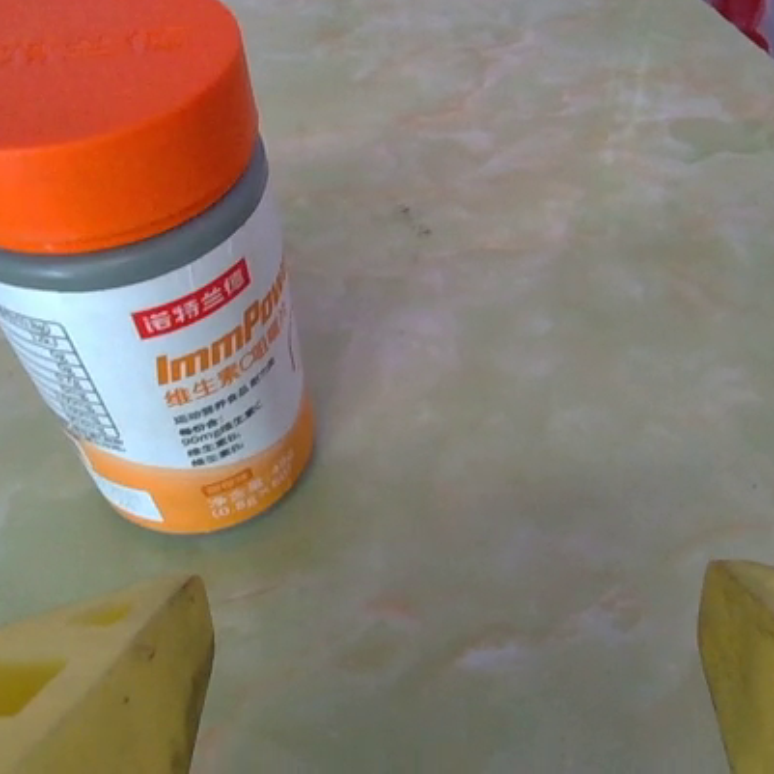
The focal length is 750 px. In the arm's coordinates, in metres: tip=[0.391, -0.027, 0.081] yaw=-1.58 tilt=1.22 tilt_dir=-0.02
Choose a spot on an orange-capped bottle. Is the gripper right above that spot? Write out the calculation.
Orange-capped bottle: at (109, 232)
Spot straight below the gripper: (449, 765)
Offset right in the image ≈ -0.048 m
Offset up in the image ≈ 0.042 m
Image right, in the arm's axes = (cos(yaw), sin(yaw)) = (cos(-1.58), sin(-1.58)) = (-0.009, -1.000)
Image up, in the arm's axes = (-sin(yaw), cos(yaw)) = (1.000, -0.009)
Move = offset right × image right + offset up × image up = -0.048 × (-0.009, -1.000) + 0.042 × (1.000, -0.009) = (0.042, 0.048) m
Target = tip + move = (0.391, -0.027) + (0.042, 0.048) = (0.433, 0.021) m
Distance to move = √(0.042² + 0.048²) = 0.064 m
Lined up (within 0.02 m)? 0.064 ≥ 0.02, so no
